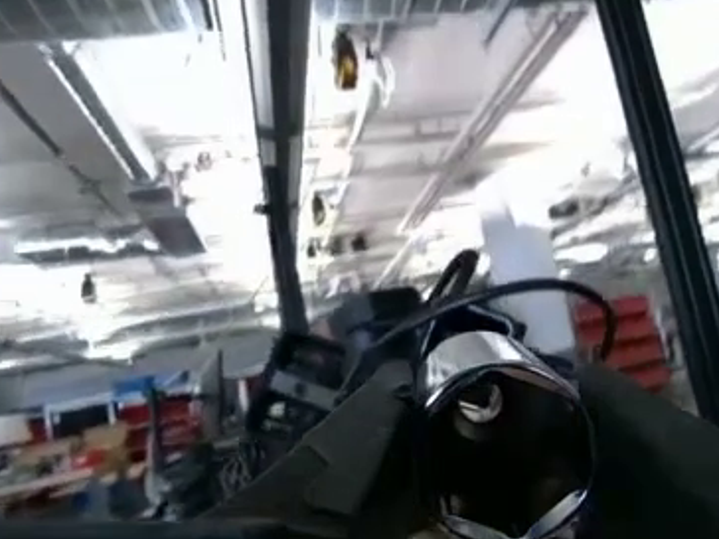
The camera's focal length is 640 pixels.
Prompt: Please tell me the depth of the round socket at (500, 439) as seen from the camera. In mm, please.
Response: Maybe 92 millimetres.

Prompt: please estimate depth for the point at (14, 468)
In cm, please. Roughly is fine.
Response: 470 centimetres from the camera.

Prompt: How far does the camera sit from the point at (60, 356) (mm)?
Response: Roughly 5386 millimetres from the viewpoint.

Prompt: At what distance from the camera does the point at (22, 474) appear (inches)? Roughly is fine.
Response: It's about 183 inches away.

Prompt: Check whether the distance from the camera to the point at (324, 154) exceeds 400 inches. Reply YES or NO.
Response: NO

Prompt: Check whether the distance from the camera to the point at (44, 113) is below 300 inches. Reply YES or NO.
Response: YES

